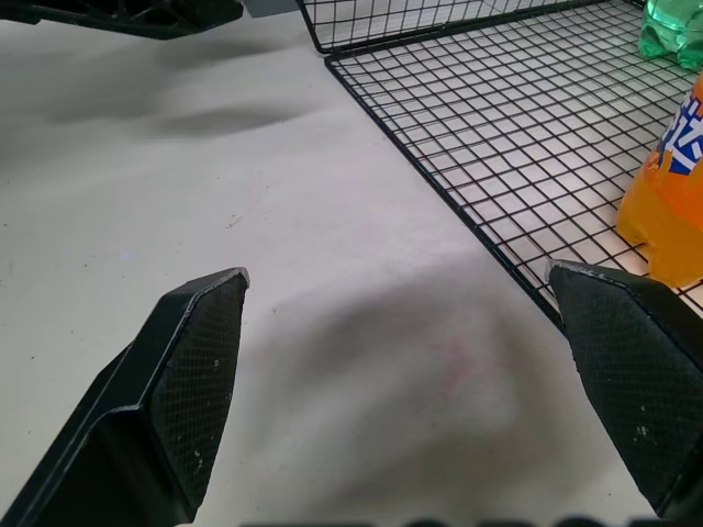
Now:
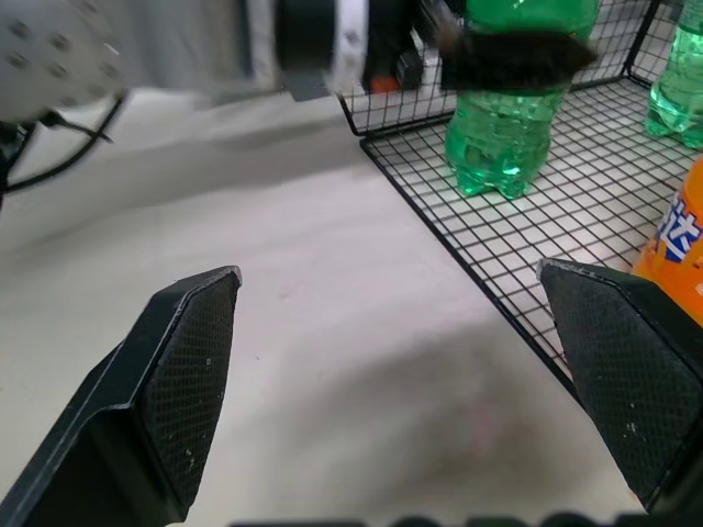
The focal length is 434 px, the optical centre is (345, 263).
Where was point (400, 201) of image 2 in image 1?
[370, 123]
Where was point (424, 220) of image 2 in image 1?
[396, 143]
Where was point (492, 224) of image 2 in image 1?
[472, 147]
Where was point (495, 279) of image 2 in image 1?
[475, 205]
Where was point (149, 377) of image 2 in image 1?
on the gripper
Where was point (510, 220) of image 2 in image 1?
[491, 142]
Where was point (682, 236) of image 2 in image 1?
[694, 142]
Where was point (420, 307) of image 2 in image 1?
[390, 236]
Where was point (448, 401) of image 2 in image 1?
[422, 337]
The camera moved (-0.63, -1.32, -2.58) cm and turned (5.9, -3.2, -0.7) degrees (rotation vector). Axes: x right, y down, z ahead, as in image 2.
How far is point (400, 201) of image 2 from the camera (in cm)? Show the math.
Match in image 1: (370, 123)
Lens distortion: small
Corrected for the turn = (370, 123) rotated by (-5.9, 3.2, 0.7) degrees = (395, 171)
Shift in y = 171 - 201 = -30 px
Pixels from centre = 171 - 263 = -92 px
Depth = (focal length · move down - pixels from centre · move ahead) / shift = (434 · (-1.32) - (-92) · (-2.58)) / (-30) = (-572.88 - 237.36) / (-30) = -810.24 / (-30) = 27.0 cm
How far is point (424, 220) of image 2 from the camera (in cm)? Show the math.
Match in image 1: (396, 143)
Lens distortion: small
Corrected for the turn = (396, 143) rotated by (-5.9, 3.2, 0.7) degrees = (421, 190)
Shift in y = 190 - 220 = -30 px
Pixels from centre = 190 - 263 = -73 px
Depth = (focal length · move down - pixels from centre · move ahead) / shift = (434 · (-1.32) - (-73) · (-2.58)) / (-30) = (-572.88 - 188.34) / (-30) = -761.22 / (-30) = 25.4 cm
